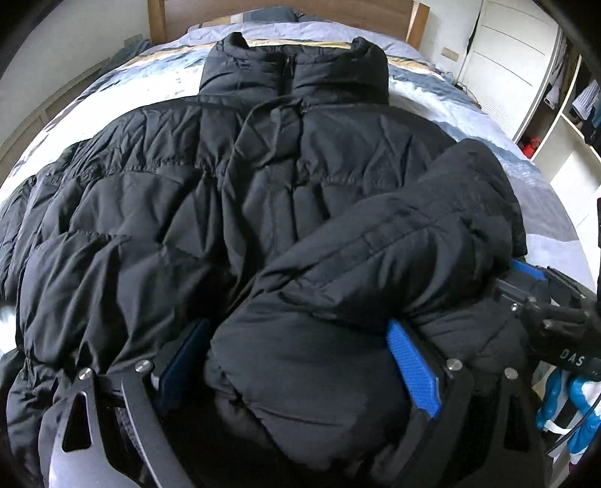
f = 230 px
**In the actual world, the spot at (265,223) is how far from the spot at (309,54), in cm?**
26.6 centimetres

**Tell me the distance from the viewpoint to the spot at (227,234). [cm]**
14.3 centimetres

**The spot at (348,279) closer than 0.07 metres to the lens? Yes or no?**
No

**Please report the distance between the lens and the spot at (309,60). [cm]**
23.0 centimetres

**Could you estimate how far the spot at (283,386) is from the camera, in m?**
0.076 metres

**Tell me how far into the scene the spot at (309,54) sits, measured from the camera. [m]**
0.230 metres

